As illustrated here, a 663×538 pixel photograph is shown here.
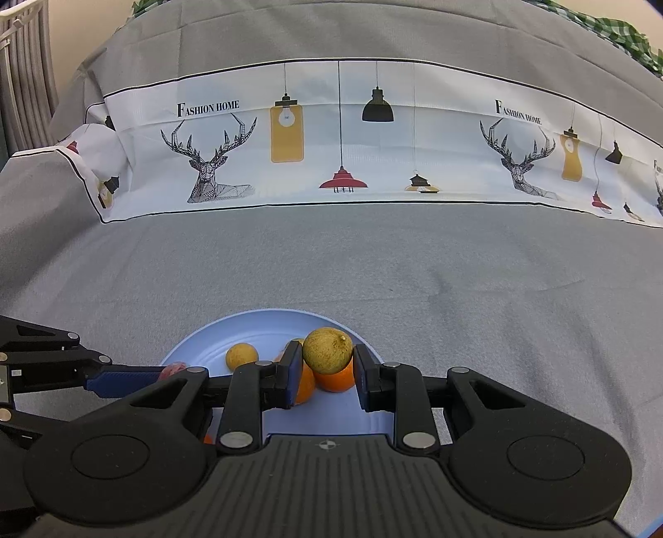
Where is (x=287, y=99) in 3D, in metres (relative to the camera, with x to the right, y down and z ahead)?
(-0.077, -0.328, 0.499)

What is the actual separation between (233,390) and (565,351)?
1.039 feet

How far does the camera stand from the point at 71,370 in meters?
0.113

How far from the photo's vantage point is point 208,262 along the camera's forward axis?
373mm

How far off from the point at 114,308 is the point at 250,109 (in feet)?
1.374

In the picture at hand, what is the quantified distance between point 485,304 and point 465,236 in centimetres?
13.2

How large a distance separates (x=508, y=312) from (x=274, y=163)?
0.455 m

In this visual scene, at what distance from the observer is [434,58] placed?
44.5cm

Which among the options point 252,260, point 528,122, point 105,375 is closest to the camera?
point 105,375

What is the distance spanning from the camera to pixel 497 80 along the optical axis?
0.449 meters

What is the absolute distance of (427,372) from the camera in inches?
9.81

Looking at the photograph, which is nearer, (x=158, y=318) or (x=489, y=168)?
(x=158, y=318)

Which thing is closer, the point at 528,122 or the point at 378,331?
the point at 378,331

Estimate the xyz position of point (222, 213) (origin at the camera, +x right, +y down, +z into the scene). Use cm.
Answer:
(-16.8, -10.2, 46.1)

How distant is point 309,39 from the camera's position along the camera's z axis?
1.453 ft

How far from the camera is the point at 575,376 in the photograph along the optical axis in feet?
0.718

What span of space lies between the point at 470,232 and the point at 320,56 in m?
0.404

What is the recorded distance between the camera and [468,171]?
0.531m

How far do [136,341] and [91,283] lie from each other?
0.156 metres

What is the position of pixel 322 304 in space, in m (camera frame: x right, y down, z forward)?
(-0.007, 0.027, 0.317)

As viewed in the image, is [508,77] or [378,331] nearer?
[378,331]

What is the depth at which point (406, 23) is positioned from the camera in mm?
416

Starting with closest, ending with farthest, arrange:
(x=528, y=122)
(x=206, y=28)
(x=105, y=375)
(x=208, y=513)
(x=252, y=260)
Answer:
(x=208, y=513)
(x=105, y=375)
(x=252, y=260)
(x=206, y=28)
(x=528, y=122)
